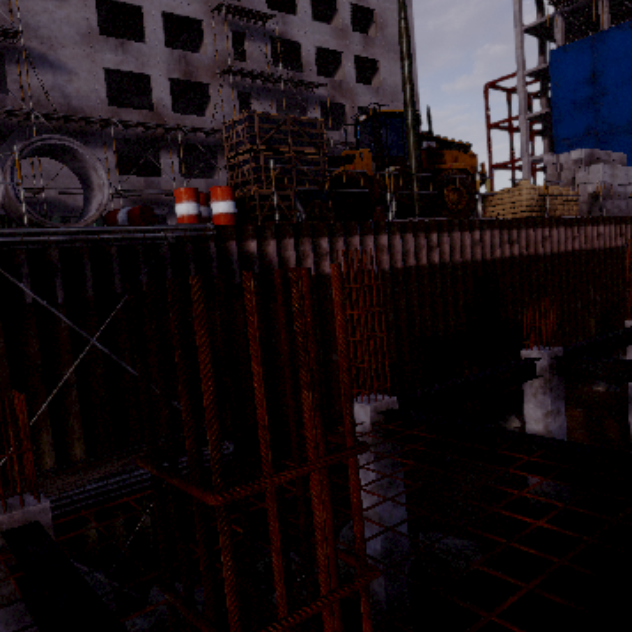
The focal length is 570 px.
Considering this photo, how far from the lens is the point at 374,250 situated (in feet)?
47.7

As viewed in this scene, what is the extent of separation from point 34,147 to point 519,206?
1651 cm

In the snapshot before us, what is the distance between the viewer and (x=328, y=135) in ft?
145

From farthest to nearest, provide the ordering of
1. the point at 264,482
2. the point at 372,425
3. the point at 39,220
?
the point at 39,220 → the point at 372,425 → the point at 264,482

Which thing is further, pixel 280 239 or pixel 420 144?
pixel 420 144

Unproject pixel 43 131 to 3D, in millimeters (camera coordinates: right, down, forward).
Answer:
(-14891, -10102, 31948)

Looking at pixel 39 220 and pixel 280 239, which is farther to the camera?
pixel 280 239

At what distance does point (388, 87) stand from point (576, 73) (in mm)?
15869

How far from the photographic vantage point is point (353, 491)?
171cm

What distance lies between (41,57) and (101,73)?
10.4ft

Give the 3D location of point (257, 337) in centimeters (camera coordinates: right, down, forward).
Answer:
(-15, 6, 149)

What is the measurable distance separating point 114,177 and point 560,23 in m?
40.9

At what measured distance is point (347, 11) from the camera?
45.1 metres

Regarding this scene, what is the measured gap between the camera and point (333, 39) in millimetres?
44293

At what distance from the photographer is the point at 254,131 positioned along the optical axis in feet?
44.2

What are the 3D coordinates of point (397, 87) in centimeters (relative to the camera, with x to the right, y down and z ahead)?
(708, -1953, 4856)

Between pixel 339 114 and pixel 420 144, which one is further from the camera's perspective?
pixel 339 114

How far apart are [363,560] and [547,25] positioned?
57.4 meters

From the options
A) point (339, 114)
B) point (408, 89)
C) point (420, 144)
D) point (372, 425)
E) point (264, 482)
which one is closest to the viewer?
point (264, 482)

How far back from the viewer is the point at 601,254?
22.0m

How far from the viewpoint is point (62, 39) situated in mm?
32538

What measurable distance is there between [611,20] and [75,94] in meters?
45.7

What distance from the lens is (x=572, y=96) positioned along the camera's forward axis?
1880 inches
